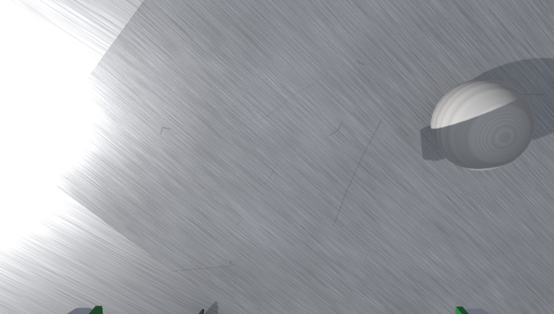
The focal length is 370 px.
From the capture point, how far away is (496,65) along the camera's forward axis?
17.5cm

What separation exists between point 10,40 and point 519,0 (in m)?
0.234

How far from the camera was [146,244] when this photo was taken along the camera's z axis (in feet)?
0.691

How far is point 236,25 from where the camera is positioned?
0.172 m

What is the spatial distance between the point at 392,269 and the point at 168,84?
0.157m

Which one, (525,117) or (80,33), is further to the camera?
(80,33)

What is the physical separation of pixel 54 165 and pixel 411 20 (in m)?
0.191

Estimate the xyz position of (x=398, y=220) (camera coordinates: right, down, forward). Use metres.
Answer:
(0.066, 0.034, 0.202)

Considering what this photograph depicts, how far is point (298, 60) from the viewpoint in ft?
0.578

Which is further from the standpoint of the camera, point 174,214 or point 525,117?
point 174,214

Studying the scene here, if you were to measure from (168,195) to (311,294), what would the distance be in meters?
0.100

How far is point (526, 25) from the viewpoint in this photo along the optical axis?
16.9 centimetres

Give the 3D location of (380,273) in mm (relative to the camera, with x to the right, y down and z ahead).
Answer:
(59, 66, 213)

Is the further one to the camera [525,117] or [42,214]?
[42,214]

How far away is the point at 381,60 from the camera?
17.5cm

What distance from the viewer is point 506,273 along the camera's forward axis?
21.1 centimetres

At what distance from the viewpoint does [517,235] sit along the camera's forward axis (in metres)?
0.203
